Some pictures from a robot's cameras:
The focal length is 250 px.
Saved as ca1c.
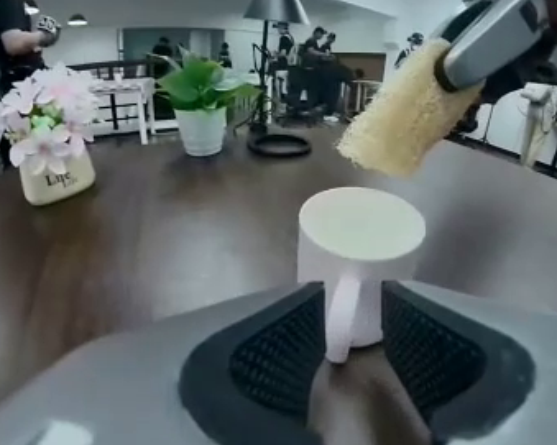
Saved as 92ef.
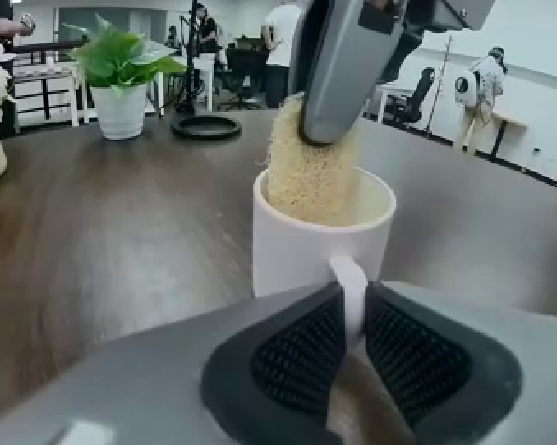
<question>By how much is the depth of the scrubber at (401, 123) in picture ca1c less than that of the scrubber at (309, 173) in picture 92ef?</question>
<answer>2.5 cm</answer>
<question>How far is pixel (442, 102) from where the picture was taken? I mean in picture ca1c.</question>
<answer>10.9 cm</answer>
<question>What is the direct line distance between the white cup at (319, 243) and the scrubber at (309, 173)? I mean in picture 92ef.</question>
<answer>4.1 cm</answer>
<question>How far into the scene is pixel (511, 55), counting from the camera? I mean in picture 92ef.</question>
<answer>176.5 cm</answer>
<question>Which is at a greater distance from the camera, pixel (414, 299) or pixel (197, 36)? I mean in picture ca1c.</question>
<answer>pixel (197, 36)</answer>
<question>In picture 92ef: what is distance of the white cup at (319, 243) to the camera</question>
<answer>12.8 cm</answer>
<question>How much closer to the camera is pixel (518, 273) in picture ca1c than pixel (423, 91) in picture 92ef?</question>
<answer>243.6 cm</answer>
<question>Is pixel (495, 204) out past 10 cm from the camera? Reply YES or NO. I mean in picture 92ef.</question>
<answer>YES</answer>
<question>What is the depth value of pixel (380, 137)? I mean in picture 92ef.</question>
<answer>56.9 cm</answer>
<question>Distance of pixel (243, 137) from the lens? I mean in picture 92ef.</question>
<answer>48.5 cm</answer>
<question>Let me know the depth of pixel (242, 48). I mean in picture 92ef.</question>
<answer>317.6 cm</answer>
